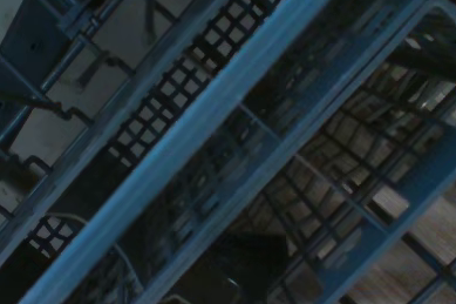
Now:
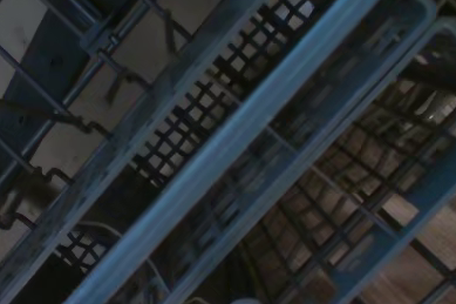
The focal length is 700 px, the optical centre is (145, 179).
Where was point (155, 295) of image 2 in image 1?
[130, 292]
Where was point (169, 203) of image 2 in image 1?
[128, 191]
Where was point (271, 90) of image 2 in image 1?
[239, 67]
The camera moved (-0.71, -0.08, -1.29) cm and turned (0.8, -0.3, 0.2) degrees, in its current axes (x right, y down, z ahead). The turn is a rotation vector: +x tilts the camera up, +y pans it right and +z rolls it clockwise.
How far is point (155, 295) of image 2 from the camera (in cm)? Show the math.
In image 1: (130, 292)
Lens distortion: small
Without the rotation = (130, 292) rotated by (-0.8, 0.3, -0.2) degrees = (134, 302)
Shift in x = 134 - 155 = -21 px
Pixels from centre = 134 - 145 = -11 px
Depth = (focal length · move right - pixels from centre · move ahead) / shift = (700 · (-0.71) - (-11) · (-1.29)) / (-21) = (-497 - 14.19) / (-21) = -511.19 / (-21) = 24.3 cm
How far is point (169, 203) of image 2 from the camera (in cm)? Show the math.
In image 1: (128, 191)
Lens distortion: small
Without the rotation = (128, 191) rotated by (-0.8, 0.3, -0.2) degrees = (132, 201)
Shift in x = 132 - 169 = -37 px
Pixels from centre = 132 - 145 = -13 px
Depth = (focal length · move right - pixels from centre · move ahead) / shift = (700 · (-0.71) - (-13) · (-1.29)) / (-37) = (-497 - 16.77) / (-37) = -513.77 / (-37) = 13.9 cm
